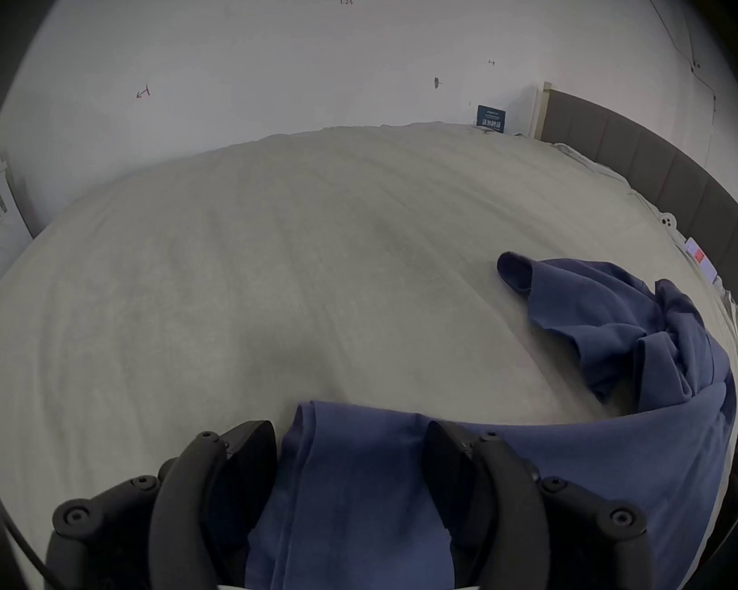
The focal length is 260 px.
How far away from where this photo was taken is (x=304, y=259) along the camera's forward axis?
0.575 ft

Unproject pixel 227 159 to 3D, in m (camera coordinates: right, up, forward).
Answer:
(-0.277, 0.279, 0.421)

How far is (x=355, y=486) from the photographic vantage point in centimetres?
8.6

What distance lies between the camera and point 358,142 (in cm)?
46.9

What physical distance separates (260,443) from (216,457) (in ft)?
0.09

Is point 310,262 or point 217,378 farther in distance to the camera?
point 310,262

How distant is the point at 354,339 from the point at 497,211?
0.748 ft

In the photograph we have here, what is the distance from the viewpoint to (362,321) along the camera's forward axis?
0.14 metres

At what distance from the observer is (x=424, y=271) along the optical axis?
0.570 ft

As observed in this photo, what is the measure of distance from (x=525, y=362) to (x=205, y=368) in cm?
17.4

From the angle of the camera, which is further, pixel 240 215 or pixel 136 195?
pixel 136 195

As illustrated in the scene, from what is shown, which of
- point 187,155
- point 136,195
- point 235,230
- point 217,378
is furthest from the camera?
point 187,155

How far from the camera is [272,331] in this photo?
13.1 cm

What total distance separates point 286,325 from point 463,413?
10.1 cm

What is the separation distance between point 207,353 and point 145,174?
68.8 cm

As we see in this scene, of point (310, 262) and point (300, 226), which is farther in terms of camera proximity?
point (300, 226)

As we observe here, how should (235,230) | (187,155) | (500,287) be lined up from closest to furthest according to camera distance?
(500,287) < (235,230) < (187,155)

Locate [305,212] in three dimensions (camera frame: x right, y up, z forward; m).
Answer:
(-0.058, 0.078, 0.227)

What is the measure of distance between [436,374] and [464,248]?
118 millimetres

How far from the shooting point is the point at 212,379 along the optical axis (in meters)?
0.11

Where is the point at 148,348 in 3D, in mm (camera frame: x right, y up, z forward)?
(-132, -31, 114)

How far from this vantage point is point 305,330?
133 millimetres

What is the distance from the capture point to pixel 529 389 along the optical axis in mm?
115
